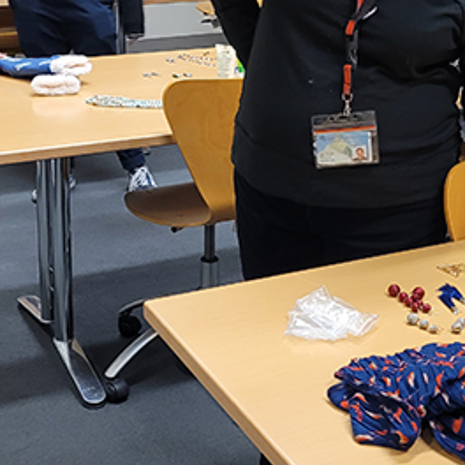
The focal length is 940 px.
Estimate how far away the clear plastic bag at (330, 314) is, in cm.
126.5
